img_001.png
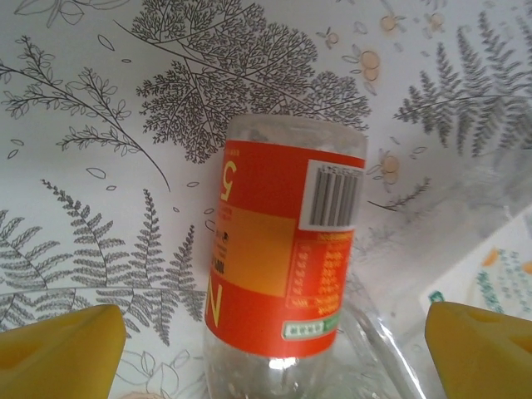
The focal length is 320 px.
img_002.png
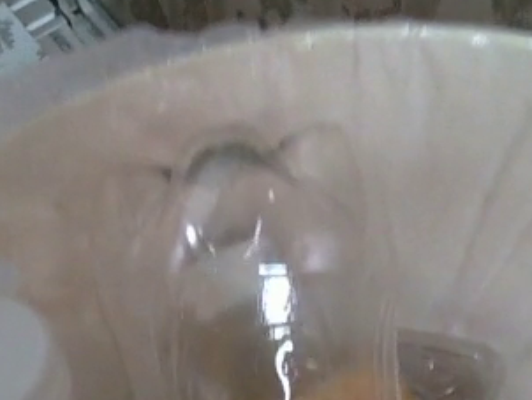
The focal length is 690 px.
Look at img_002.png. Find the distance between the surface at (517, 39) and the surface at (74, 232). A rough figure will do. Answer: 4 in
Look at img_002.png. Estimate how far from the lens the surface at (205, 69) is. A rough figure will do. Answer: 6 in
